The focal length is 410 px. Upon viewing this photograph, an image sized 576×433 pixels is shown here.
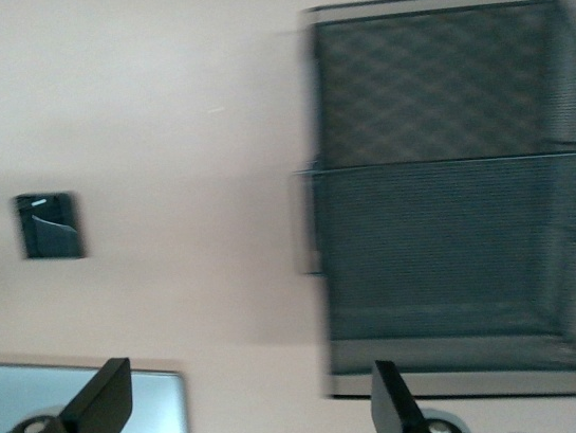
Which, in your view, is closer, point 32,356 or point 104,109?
point 104,109

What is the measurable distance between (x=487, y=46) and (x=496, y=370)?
0.312m

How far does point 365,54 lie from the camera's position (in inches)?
16.73

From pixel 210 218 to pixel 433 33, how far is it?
31.1cm

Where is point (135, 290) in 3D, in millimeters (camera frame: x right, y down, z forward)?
(-193, 94, 513)

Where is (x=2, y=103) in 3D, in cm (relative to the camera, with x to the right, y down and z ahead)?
(-33.4, -13.2, 47.1)

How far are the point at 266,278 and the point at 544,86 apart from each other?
1.189 ft

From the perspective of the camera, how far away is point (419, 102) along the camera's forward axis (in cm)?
43.3

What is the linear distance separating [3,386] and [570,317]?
71.0 cm

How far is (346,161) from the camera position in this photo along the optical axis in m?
0.453

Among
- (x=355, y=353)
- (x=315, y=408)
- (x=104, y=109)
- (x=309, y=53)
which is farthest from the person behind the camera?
(x=315, y=408)

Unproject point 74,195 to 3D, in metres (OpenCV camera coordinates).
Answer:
(-0.259, -0.026, 0.490)

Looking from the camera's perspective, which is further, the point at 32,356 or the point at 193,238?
the point at 32,356

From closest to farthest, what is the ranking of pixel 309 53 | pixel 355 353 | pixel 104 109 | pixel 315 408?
1. pixel 355 353
2. pixel 309 53
3. pixel 104 109
4. pixel 315 408

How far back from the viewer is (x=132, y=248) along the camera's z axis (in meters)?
0.499

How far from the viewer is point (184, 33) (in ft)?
1.433

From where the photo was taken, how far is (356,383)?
35.7 centimetres

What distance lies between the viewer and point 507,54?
0.414 m

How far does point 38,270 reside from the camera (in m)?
0.518

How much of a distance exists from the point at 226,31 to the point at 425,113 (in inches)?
8.97

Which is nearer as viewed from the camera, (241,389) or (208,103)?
(208,103)

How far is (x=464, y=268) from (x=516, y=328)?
88mm

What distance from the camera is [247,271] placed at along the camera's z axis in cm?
49.4
